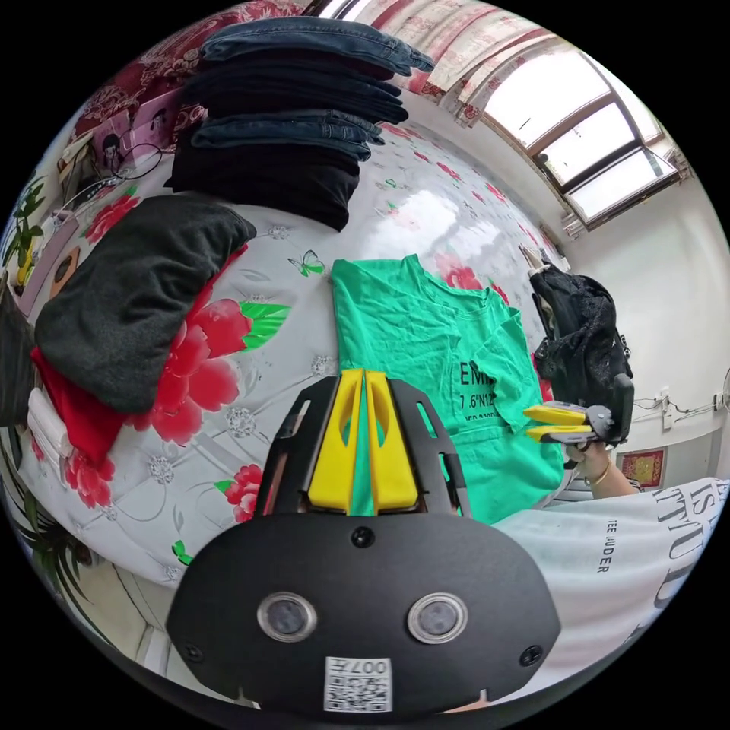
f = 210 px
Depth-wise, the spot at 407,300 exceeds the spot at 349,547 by 27.0 centimetres.
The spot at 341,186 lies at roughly 26.8 centimetres from the camera.
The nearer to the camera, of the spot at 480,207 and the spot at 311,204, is the spot at 311,204.
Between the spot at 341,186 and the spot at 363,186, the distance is 15.4 centimetres.
